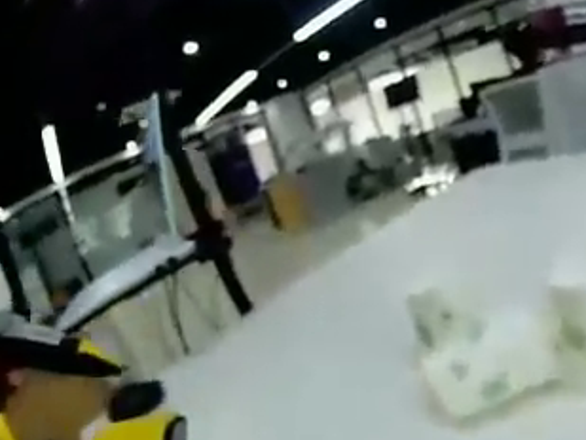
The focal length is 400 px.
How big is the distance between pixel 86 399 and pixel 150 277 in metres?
1.448

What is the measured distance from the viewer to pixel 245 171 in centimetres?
558.8

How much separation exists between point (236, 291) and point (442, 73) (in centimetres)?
509.4

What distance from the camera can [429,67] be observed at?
197.75 inches

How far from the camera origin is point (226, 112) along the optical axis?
219.34 inches

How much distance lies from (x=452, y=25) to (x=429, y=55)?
56.6 cm

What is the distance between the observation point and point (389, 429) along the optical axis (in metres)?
0.272

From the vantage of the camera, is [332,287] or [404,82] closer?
[332,287]

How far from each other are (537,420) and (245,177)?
18.043 feet

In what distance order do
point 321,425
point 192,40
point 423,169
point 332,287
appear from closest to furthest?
point 321,425 < point 332,287 < point 192,40 < point 423,169

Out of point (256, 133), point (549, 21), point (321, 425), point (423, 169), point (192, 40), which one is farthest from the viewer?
point (256, 133)

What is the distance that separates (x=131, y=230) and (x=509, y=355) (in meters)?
5.802

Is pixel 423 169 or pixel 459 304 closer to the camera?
pixel 459 304

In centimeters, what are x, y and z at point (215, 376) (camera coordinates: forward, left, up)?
(49.8, 11.2, -19.9)

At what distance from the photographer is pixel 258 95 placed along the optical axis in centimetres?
555.1

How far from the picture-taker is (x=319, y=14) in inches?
176.09

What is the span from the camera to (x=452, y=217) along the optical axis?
0.742m

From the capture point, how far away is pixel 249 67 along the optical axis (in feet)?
17.692

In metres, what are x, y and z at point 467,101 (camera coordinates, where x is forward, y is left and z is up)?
(4.437, -2.049, 1.495)

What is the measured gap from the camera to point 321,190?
5.208 m

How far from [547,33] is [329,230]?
10.737ft

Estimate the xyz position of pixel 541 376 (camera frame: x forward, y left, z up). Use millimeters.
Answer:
(213, -159, -105)
